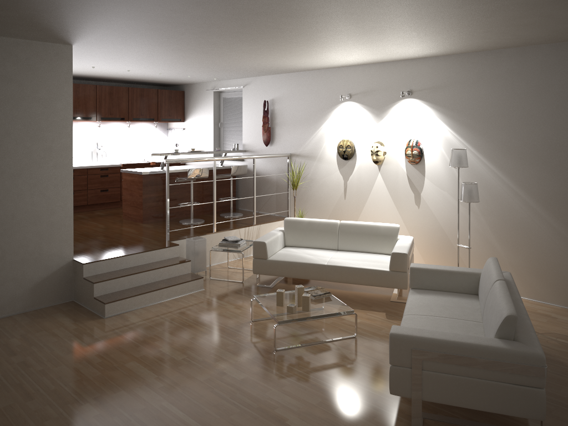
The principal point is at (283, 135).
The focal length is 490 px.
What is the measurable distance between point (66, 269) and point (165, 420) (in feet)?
8.95

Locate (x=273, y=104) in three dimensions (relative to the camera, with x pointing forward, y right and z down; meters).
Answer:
(8.14, -0.18, -0.51)

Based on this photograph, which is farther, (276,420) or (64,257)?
(64,257)

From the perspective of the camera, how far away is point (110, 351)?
4101 millimetres

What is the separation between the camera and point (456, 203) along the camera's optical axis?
5.94 metres

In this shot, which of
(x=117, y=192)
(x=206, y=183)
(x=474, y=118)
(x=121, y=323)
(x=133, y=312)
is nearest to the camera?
(x=121, y=323)

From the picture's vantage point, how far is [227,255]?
6597mm

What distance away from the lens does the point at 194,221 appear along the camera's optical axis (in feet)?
24.4

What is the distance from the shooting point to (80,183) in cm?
838

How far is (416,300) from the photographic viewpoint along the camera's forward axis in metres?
4.23

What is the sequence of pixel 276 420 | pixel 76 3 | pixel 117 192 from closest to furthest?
pixel 276 420, pixel 76 3, pixel 117 192

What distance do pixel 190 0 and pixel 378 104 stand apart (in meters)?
3.81

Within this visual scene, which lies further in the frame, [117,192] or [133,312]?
[117,192]

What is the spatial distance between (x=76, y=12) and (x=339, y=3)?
6.77ft

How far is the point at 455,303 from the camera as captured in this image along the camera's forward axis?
413cm

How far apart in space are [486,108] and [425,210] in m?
1.49

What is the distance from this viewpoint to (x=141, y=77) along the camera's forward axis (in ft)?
28.2

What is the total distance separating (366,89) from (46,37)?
4.06 meters

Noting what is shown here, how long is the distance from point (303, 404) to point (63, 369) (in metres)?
1.92

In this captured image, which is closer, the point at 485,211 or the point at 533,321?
the point at 533,321

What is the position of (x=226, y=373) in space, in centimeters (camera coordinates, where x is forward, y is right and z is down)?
(374, -44, 183)

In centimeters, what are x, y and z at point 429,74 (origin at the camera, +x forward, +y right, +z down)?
(618, 184, -78)

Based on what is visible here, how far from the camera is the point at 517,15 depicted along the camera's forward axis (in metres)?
3.92
